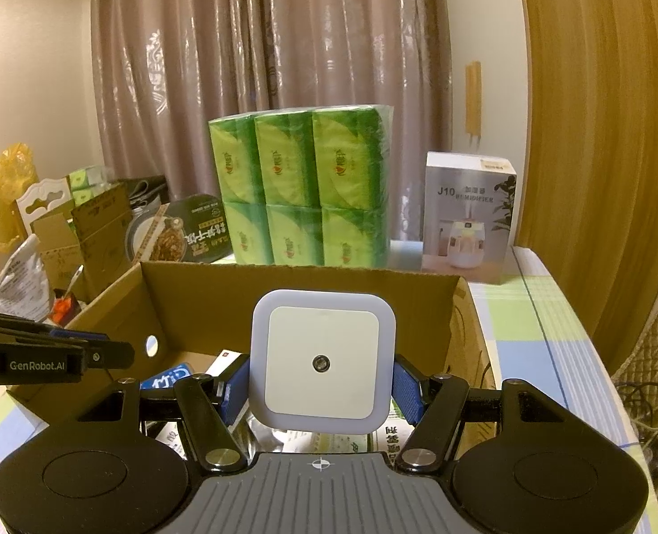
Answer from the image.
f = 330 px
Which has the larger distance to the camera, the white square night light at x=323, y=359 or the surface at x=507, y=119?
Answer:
The surface at x=507, y=119.
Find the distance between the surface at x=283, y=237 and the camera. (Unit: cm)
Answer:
Approximately 48.6 cm.
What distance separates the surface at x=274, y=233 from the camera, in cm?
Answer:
Approximately 49.3 cm.
